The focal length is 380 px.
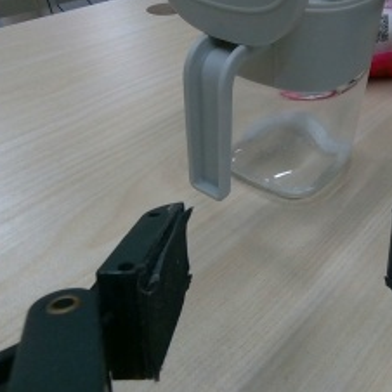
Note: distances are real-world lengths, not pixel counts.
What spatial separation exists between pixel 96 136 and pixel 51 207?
70 mm

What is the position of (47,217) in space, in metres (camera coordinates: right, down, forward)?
(-0.078, 0.012, 0.219)

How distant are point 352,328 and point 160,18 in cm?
41.9

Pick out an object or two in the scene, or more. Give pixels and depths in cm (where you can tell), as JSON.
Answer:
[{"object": "grey handle", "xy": [207, 124], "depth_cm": 16.7}, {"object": "clear jar", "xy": [301, 139]}]

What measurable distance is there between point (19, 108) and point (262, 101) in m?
0.21

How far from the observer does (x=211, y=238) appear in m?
0.20

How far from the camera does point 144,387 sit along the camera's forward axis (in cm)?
14.4

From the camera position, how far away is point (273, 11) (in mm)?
125

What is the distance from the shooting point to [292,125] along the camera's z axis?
0.18 meters

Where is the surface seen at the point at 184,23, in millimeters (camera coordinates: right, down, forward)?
(-11, -197, 440)

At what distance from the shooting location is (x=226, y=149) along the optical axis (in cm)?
16.6

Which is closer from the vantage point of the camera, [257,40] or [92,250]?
[257,40]

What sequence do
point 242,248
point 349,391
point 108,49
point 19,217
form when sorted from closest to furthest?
point 349,391, point 242,248, point 19,217, point 108,49

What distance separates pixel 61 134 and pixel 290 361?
8.58 inches

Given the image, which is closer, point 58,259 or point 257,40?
point 257,40

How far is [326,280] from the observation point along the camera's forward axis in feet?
0.55

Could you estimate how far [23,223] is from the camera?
8.59 inches

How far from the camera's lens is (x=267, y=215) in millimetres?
203
